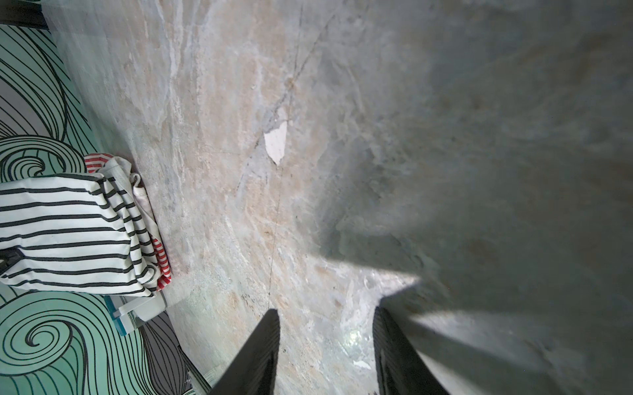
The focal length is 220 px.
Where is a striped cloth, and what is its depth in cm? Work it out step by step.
Position in the image: (71, 223)
Endpoints: (80, 174), (80, 291)
Size in pixels = 291 - 174 = 117 px
True size ≈ 15.3 cm
Distance from the camera = focal length · true size / size in pixels = 220 · 15.3 / 117 = 28.8 cm
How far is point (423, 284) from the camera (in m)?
0.077
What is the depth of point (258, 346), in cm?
7.1
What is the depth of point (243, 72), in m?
0.104
